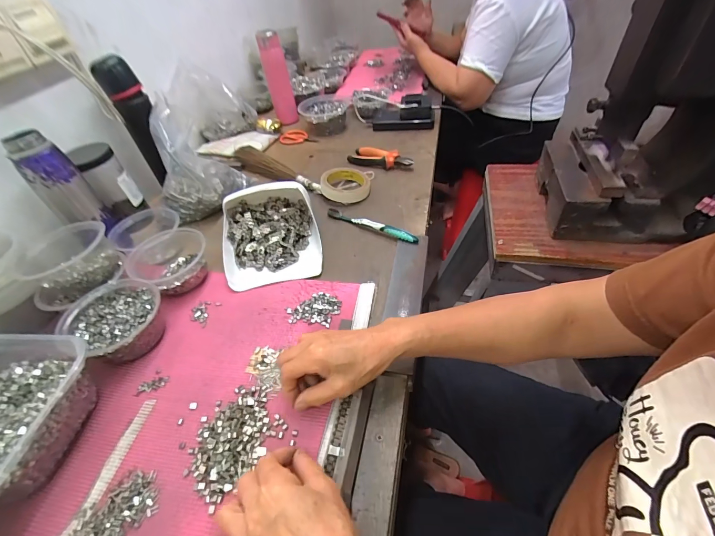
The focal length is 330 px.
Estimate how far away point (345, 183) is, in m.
0.66
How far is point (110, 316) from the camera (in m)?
0.42
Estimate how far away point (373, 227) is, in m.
0.58
